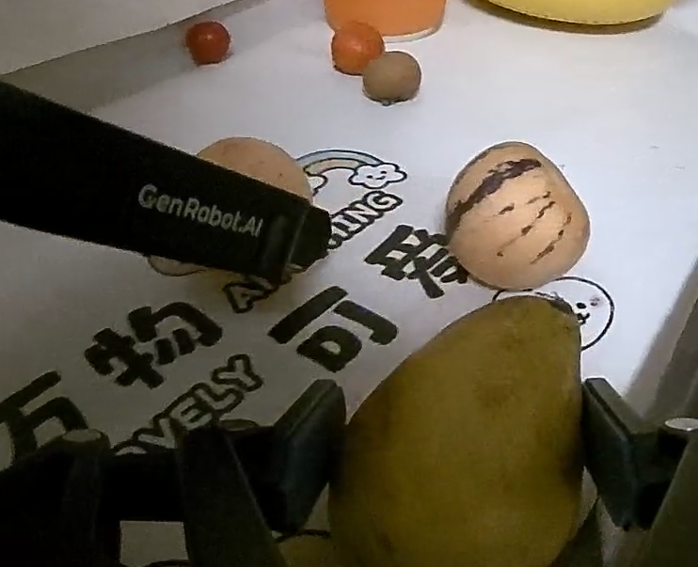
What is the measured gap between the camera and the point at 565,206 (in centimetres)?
21.2

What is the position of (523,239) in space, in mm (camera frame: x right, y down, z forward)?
(53, -13, 210)

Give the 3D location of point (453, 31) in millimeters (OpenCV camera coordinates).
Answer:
(65, -163, 433)

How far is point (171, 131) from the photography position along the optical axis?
32.8 cm

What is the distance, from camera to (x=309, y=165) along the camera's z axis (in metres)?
0.30

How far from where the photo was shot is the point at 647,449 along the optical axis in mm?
96

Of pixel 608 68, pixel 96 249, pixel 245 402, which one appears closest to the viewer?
pixel 245 402

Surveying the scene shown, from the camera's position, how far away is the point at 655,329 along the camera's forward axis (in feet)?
0.73

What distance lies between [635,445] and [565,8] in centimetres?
38.9

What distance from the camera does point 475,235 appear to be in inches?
8.50

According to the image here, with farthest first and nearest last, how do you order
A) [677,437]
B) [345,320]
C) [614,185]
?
1. [614,185]
2. [345,320]
3. [677,437]

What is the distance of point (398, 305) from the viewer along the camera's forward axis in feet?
0.77

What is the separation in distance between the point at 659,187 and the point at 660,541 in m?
0.26

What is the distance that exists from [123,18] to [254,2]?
0.347ft

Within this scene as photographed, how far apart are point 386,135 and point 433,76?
75 millimetres

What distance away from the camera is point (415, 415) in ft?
0.38

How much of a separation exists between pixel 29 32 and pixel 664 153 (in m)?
0.31

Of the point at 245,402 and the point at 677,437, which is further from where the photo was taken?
the point at 245,402

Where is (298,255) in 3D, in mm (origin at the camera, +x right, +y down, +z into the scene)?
(-11, -6, 152)

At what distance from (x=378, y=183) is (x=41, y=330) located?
0.15 m

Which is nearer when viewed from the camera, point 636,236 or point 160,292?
point 160,292

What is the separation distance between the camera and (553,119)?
0.34m

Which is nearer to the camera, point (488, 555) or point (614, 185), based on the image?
point (488, 555)
